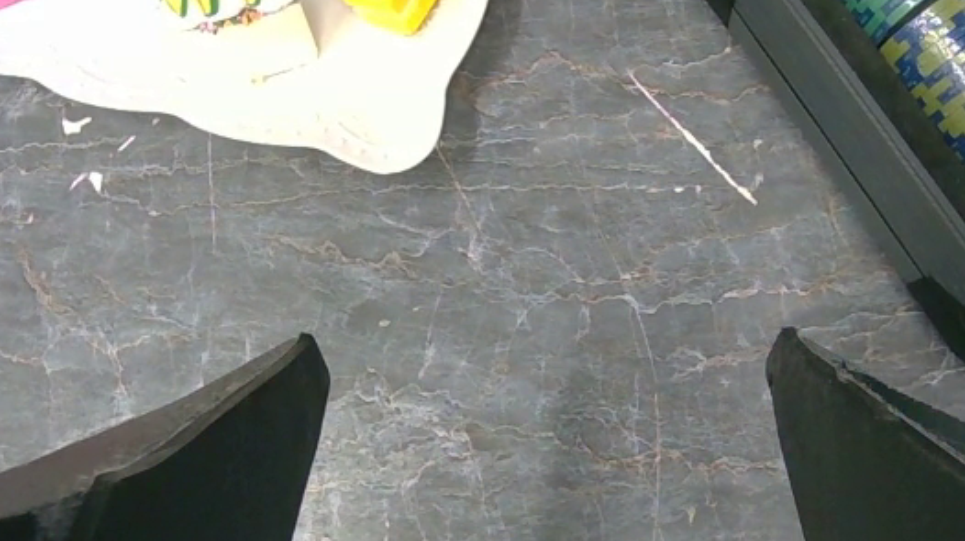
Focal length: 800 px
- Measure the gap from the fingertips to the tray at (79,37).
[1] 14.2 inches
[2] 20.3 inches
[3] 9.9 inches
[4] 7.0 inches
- 3
